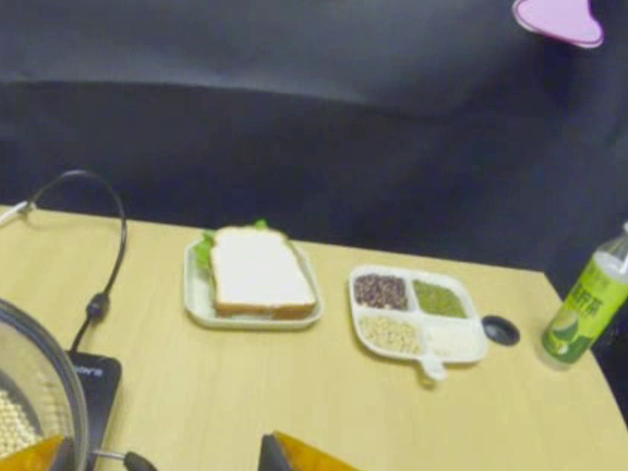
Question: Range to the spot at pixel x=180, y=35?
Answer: 0.599 m.

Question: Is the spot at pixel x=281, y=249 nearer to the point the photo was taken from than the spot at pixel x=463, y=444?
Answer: No.

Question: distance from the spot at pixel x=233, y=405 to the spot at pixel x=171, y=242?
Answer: 0.285 m.

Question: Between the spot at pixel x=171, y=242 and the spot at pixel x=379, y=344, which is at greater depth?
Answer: The spot at pixel x=171, y=242.

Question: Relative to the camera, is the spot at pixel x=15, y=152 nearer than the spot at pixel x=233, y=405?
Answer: No.

